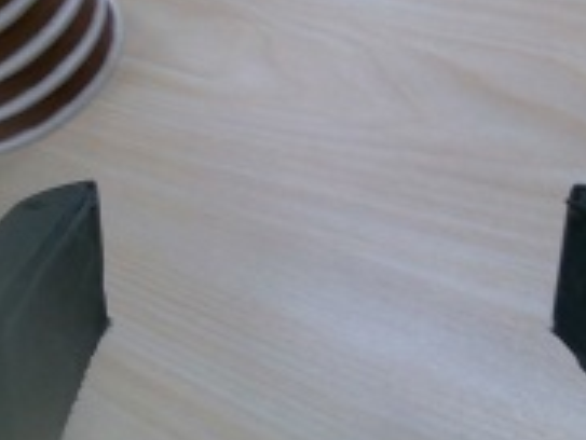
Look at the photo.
Which is nearer to the camera, would you say: the spot at pixel [393, 215] or the spot at pixel [82, 286]? the spot at pixel [82, 286]
Which is nearer to the camera, would you say: the spot at pixel [208, 211] or the spot at pixel [260, 418]? the spot at pixel [260, 418]
Which is nearer to the camera, would you say: the spot at pixel [11, 166] or the spot at pixel [441, 228]? the spot at pixel [441, 228]
How far off is the spot at pixel [89, 211] from the spot at pixel [208, 211] in millimeters? No need to be exact. about 107 mm
Along the viewing direction, how far away is the spot at pixel [89, 211] in millimeters? No need to be exact. about 100 mm
how far the spot at pixel [260, 418] from the spot at pixel [393, 215]
(in millimeters) No need to be exact. about 64 mm
Distance from the spot at pixel [82, 286] to the spot at pixel [11, 166] in millimeters? No need to be exact. about 159 mm
